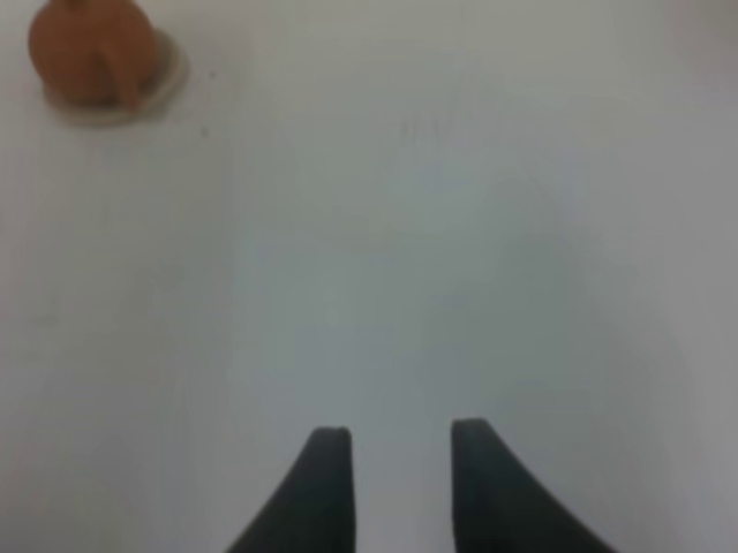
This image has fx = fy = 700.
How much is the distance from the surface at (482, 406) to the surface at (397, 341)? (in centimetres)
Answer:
5.5 cm
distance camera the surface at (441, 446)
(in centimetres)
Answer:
33.0 cm
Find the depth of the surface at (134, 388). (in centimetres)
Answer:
36.2 cm
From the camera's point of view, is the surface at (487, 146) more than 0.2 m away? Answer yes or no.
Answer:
Yes
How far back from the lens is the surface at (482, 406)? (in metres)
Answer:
0.340 m
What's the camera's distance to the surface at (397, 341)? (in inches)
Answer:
14.3 in
